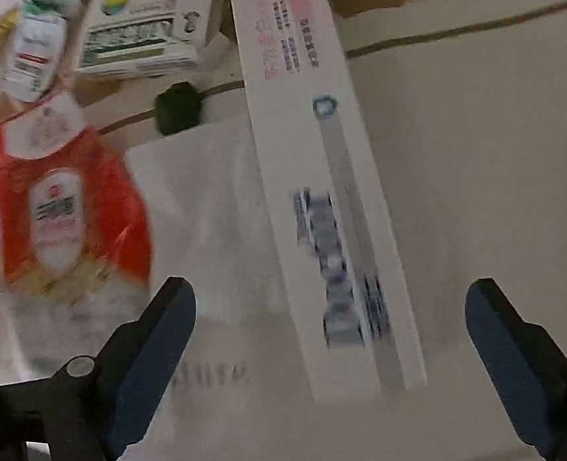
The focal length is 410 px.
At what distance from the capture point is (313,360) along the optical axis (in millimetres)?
168

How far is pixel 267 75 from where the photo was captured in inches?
6.81

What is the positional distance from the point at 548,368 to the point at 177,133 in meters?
0.20

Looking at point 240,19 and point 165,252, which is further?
point 165,252

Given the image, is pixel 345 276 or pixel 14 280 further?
pixel 14 280

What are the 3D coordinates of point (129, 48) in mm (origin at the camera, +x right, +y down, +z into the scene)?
(-95, -104, 215)

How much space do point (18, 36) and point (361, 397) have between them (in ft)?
1.18

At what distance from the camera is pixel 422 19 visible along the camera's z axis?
0.17 metres

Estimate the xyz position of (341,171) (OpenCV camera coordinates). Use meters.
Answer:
(0.023, -0.024, 0.163)

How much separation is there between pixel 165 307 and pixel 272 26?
0.454 feet

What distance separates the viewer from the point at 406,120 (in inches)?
7.00

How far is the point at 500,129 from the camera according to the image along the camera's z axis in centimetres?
16.5

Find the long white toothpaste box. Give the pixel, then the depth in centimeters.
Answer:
[325,181], 16.4 centimeters

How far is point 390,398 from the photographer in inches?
7.05

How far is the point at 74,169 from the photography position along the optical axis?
23.2 cm

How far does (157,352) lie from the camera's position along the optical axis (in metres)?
0.09

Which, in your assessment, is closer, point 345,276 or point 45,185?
point 345,276

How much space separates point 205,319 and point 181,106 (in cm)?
11.2
